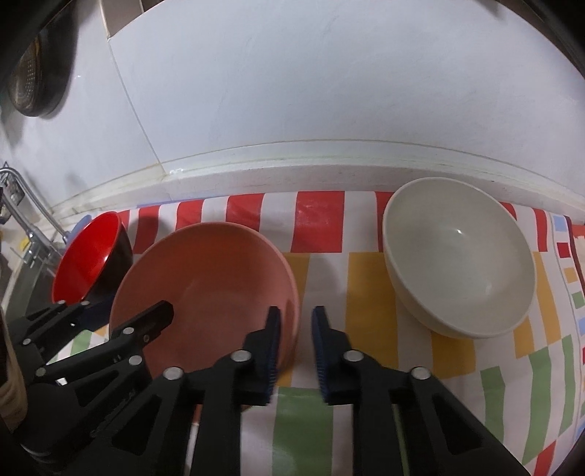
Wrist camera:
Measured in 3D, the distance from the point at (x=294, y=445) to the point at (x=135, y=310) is 131 millimetres.
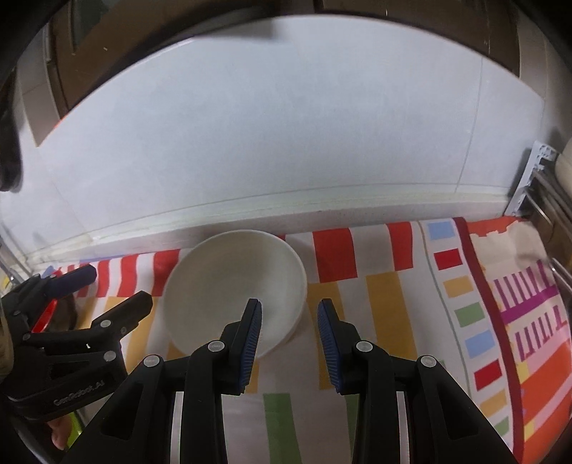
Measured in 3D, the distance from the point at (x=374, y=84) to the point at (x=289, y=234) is 168 millimetres.
